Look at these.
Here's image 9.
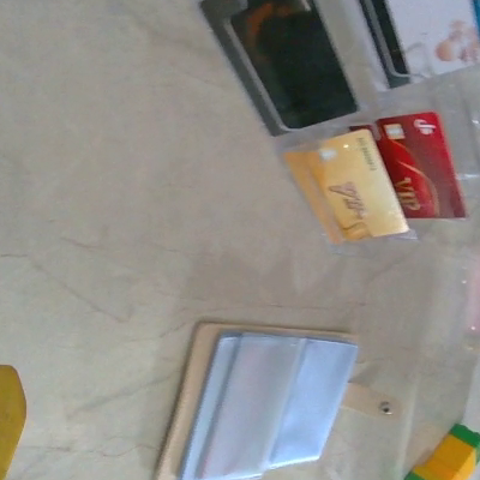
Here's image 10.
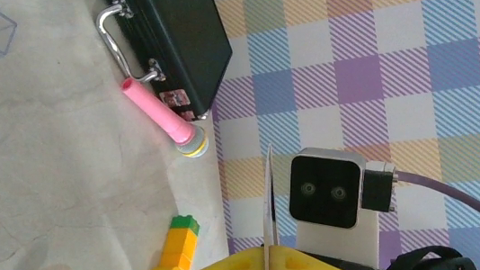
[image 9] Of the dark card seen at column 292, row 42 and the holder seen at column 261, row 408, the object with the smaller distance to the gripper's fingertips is the dark card.
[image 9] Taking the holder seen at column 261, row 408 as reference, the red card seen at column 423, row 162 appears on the right side in the photo.
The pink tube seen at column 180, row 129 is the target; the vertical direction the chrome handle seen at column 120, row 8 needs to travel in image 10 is down.
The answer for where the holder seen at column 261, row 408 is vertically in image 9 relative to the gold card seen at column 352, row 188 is down.
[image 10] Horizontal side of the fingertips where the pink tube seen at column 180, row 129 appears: left
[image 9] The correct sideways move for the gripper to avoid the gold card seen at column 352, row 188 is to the left.
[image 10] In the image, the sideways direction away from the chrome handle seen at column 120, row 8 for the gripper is right.
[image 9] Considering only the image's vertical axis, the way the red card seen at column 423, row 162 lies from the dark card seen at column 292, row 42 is down.
